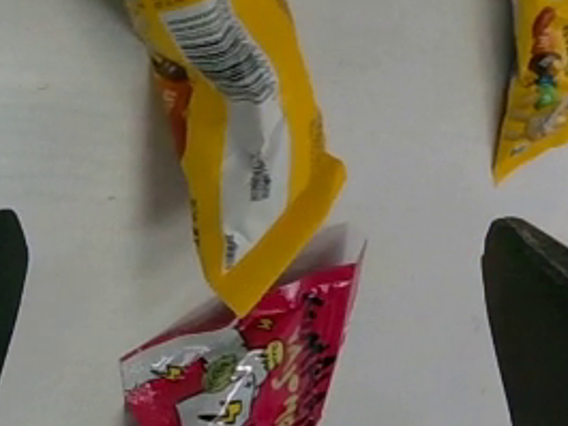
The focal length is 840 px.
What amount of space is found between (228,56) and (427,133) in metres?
0.156

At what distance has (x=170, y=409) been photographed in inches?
10.52

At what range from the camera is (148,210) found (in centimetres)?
23.9

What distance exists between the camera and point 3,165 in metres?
0.199

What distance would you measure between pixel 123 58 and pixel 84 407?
0.105m

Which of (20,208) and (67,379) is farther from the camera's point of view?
(67,379)

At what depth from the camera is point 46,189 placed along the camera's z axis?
8.27 inches

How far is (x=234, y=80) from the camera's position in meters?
0.195

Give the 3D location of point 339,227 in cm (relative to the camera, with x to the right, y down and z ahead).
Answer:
(2.0, 0.5, 31.0)

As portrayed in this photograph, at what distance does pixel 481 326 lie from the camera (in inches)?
17.19

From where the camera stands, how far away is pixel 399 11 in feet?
0.937

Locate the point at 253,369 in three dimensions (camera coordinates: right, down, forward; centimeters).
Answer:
(-1.0, 5.0, 27.6)

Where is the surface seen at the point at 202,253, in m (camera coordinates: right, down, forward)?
(-0.022, 0.011, 0.226)

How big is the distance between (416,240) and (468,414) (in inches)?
6.11

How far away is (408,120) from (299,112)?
108mm

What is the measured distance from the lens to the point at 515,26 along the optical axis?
327 mm

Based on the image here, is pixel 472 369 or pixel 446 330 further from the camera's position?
pixel 472 369

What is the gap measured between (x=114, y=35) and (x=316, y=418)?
179mm

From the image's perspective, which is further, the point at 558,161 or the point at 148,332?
the point at 558,161

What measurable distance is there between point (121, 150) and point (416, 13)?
0.127 metres

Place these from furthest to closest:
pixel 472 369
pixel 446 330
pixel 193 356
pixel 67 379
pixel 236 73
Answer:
pixel 472 369
pixel 446 330
pixel 193 356
pixel 67 379
pixel 236 73

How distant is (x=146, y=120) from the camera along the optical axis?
225mm

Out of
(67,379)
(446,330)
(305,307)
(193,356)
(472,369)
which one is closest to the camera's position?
(67,379)
